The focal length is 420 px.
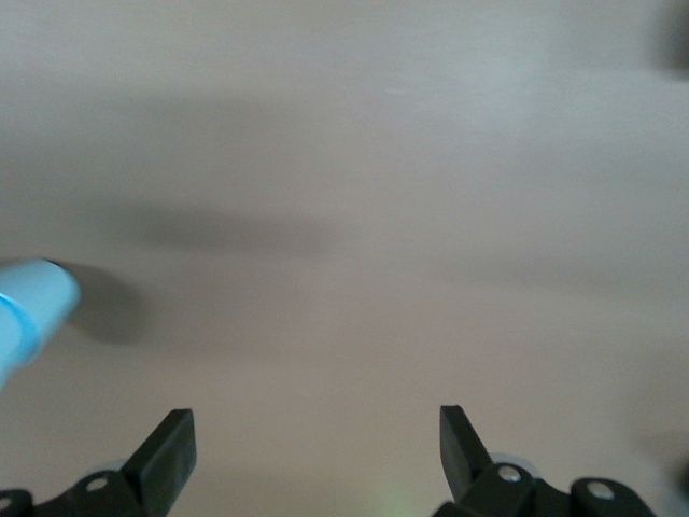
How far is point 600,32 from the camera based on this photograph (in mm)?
345

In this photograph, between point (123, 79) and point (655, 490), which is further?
point (655, 490)

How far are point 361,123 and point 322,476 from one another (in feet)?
1.421

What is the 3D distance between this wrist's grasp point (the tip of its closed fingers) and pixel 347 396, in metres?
0.334

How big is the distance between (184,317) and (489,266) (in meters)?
0.320

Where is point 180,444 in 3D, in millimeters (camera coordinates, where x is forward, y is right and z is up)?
(136, -55, -60)

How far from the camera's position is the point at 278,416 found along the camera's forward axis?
0.491 metres

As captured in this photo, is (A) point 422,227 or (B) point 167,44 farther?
(A) point 422,227

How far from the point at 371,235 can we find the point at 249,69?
182mm

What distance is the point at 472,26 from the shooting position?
0.340 meters

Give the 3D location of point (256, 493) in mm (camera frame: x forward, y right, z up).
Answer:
(539, -118, -305)

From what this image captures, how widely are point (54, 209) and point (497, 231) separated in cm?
42.4

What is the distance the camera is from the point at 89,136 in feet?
1.186

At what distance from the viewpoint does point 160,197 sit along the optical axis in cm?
38.5

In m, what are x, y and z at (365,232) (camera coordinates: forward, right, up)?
(0.406, 0.018, 0.027)

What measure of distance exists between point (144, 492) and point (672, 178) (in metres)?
0.486

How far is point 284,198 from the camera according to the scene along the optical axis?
15.36 inches

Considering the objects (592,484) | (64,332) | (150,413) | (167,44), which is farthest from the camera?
(150,413)

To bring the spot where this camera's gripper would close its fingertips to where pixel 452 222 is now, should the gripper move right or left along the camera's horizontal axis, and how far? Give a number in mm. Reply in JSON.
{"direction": "right", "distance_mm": 113}

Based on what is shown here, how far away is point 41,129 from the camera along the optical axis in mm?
358

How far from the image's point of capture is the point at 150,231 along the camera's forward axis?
39.7cm

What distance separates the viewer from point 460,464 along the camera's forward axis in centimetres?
12.2

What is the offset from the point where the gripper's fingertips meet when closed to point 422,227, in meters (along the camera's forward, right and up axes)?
(0.243, 0.084, 0.091)

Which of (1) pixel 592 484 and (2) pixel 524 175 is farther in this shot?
(2) pixel 524 175

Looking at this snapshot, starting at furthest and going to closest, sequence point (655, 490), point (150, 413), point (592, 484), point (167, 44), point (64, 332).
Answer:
point (655, 490)
point (150, 413)
point (64, 332)
point (167, 44)
point (592, 484)

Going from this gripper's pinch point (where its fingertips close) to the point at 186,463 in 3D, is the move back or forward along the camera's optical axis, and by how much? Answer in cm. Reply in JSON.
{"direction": "back", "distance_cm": 2.3}

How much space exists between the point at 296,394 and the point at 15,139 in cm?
36.8
